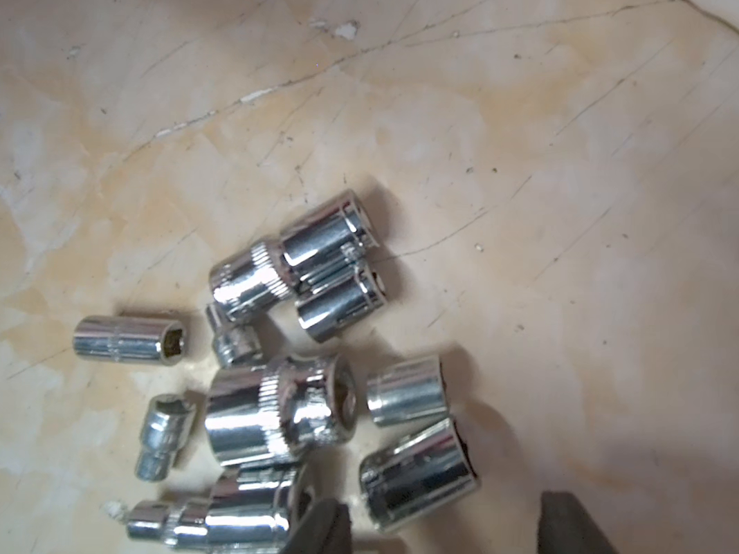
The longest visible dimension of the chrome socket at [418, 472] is 2.7 centimeters.
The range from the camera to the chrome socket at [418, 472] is 11.3 centimeters.
